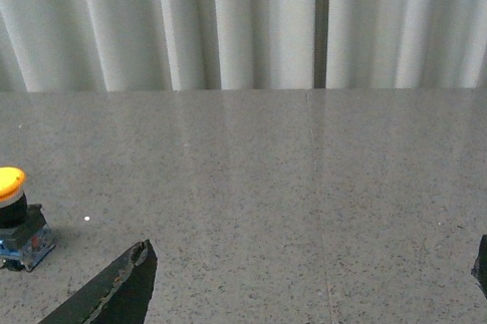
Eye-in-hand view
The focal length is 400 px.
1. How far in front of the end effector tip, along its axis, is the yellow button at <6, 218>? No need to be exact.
Ignoring sideways offset, the yellow button at <6, 218> is ahead of the fingertips along the gripper's pointing direction by 0.16m.
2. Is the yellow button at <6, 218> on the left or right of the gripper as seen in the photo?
In the photo, the yellow button at <6, 218> is found to the left of the gripper.
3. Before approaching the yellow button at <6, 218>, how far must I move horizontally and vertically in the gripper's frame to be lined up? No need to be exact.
To center the yellow button at <6, 218> on the tool axis, the gripper moves 0.21m to the left and 0.12m down.
